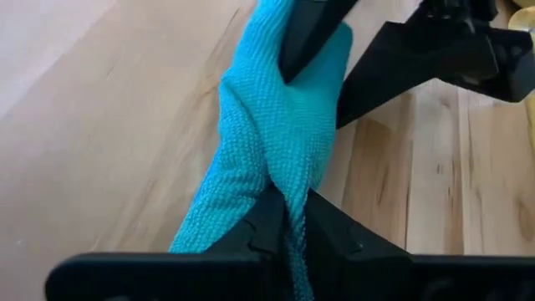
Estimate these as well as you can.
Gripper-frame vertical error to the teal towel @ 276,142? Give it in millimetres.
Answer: up: 22
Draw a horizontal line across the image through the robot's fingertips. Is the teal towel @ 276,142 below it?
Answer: no
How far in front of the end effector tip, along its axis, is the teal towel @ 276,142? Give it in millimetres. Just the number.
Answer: 7
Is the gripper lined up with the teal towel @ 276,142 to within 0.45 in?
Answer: no
